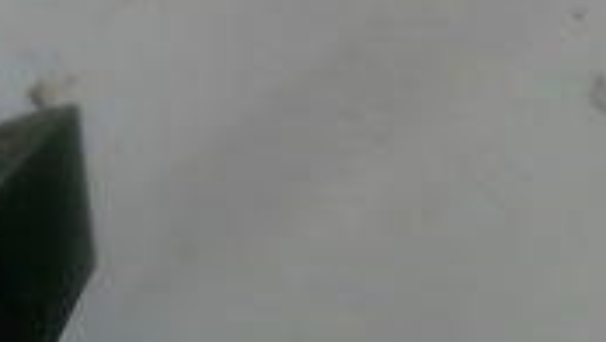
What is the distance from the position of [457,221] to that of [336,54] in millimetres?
54

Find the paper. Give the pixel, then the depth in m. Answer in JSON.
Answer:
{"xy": [377, 284], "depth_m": 0.202}

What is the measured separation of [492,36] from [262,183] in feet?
0.23

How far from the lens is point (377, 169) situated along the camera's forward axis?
19.7 centimetres

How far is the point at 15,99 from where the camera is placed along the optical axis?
19.6cm

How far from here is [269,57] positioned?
0.630 feet

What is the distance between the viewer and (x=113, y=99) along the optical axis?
0.641ft

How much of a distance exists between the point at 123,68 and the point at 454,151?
88 millimetres

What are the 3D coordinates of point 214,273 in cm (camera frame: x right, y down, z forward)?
(-2.4, 2.7, 20.3)

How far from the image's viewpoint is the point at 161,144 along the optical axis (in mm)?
197

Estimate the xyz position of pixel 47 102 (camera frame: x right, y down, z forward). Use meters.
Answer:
(-0.067, -0.018, 0.196)

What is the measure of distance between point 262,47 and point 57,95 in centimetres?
5.5

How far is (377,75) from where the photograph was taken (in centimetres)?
19.2

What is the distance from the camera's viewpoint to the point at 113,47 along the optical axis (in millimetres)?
193

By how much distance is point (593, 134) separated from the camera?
193 mm
